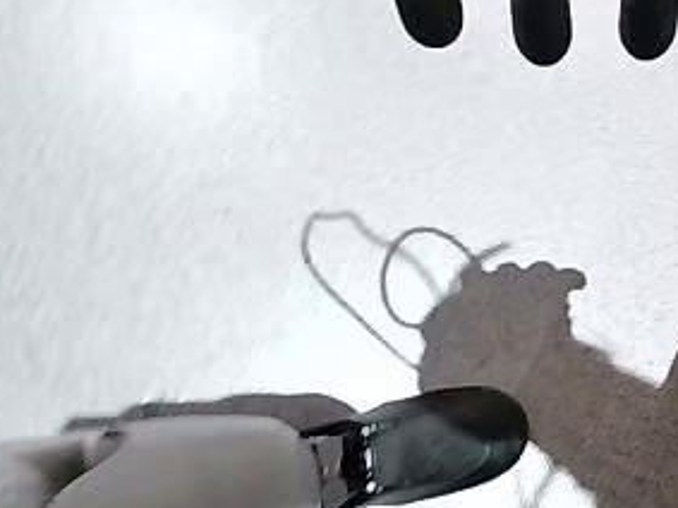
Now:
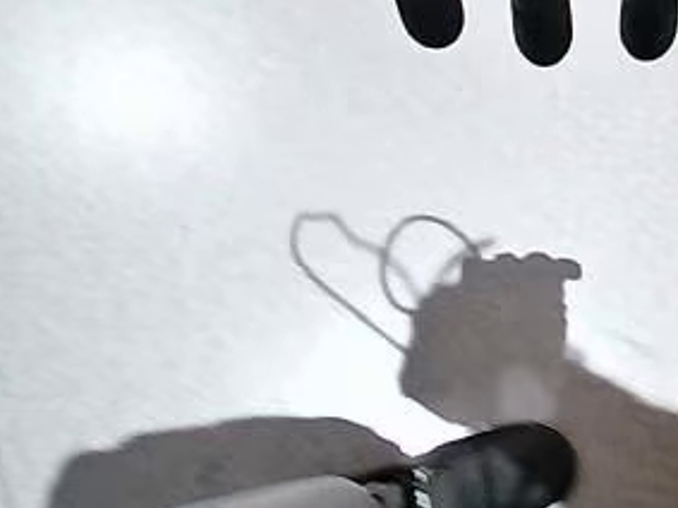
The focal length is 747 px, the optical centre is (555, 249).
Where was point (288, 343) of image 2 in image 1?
[258, 292]
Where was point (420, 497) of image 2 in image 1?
[367, 456]
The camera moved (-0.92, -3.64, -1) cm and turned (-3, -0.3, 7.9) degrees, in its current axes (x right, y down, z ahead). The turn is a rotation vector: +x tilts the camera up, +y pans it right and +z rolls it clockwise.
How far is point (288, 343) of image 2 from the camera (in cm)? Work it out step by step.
Same point in image 1: (258, 292)
Lens distortion: small
Without the rotation = (258, 292) rotated by (3, 0.3, -7.9) degrees = (269, 293)
Shift in y = 293 − 343 = -50 px
Pixels from centre = 293 − 249 = 44 px
Depth = (focal length × move down − pixels from centre × move ahead) / shift = (747 × (-3.64) − 44 × (-1)) / (-50) = (-2719.08 − (-44)) / (-50) = -2675.08 / (-50) = 53.5 cm
